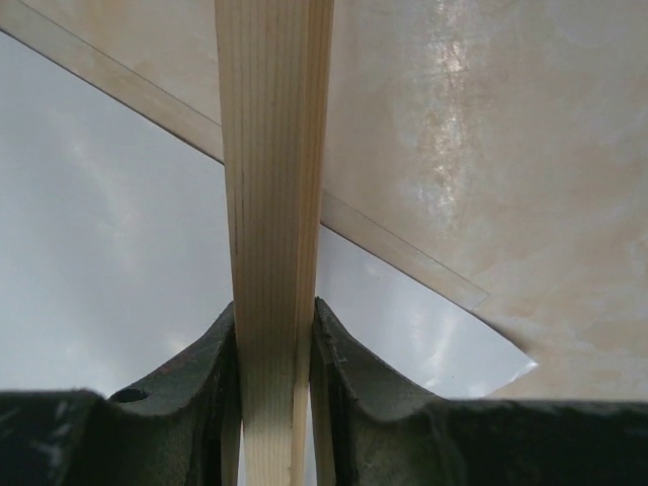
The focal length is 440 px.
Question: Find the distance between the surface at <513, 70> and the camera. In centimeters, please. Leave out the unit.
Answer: 12.6

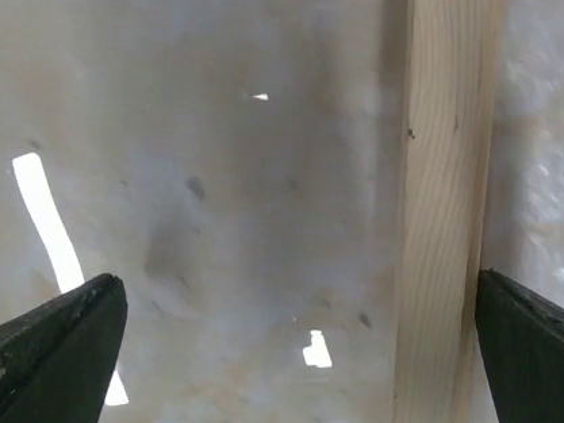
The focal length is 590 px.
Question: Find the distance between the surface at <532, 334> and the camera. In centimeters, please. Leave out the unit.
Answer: 11.0

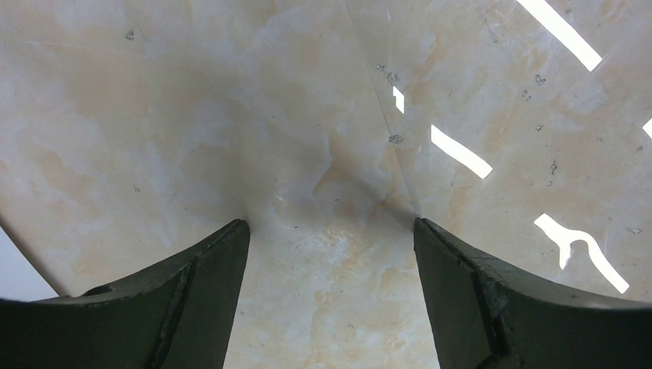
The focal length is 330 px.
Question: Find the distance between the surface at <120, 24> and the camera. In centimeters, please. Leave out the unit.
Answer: 12.2

